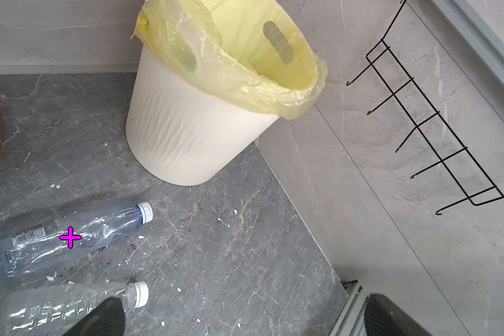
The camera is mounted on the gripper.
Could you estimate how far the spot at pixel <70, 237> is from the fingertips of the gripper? Approximately 32.8 centimetres
